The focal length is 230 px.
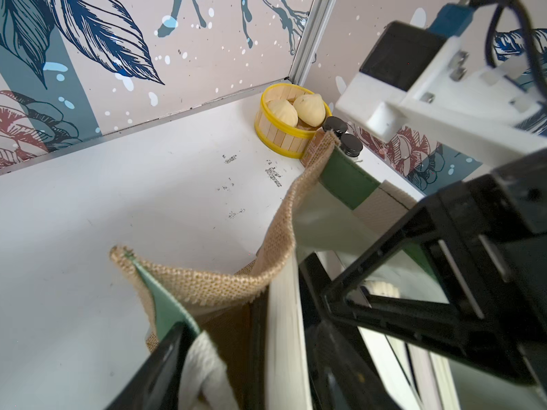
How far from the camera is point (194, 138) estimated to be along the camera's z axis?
0.454 m

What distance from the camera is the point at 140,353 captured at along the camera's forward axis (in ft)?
0.829

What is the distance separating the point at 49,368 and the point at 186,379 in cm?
27.2

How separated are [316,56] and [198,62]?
37.0cm

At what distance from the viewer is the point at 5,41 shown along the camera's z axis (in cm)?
25.5

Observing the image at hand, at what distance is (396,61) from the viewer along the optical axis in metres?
0.116

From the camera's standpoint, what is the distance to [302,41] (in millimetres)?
659

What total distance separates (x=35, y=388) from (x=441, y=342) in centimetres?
34.4

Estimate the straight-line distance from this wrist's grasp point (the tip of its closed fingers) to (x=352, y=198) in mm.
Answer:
113

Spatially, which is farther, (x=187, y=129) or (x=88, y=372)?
(x=187, y=129)

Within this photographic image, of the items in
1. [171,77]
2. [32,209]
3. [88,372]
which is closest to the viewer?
[88,372]

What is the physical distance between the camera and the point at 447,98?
11.4 centimetres

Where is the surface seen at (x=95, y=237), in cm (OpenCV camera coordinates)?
(-24.8, 4.3, 29.8)

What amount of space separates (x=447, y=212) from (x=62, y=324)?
0.362 meters

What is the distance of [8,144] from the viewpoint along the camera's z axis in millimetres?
317

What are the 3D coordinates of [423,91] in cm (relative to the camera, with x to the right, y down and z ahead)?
(6.9, -5.0, 11.4)

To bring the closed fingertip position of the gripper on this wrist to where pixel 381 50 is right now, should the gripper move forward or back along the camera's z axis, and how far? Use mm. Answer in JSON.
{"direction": "forward", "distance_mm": 24}

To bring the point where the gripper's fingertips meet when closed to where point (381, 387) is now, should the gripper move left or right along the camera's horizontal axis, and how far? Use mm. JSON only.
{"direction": "right", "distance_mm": 38}

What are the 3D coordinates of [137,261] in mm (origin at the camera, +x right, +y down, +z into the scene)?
(-52, 20, 83)

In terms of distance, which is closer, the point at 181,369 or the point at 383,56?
the point at 181,369

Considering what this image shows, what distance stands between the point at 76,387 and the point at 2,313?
11.6 centimetres

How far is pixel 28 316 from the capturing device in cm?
23.4

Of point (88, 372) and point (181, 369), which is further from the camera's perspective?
point (88, 372)

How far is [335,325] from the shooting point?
0.147m

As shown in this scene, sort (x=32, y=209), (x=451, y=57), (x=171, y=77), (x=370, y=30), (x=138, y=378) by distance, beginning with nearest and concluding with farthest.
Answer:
(x=138, y=378), (x=451, y=57), (x=32, y=209), (x=171, y=77), (x=370, y=30)

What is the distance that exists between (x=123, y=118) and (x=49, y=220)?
0.743ft

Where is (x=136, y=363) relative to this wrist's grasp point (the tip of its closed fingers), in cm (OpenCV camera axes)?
(-14.5, 11.8, 15.1)
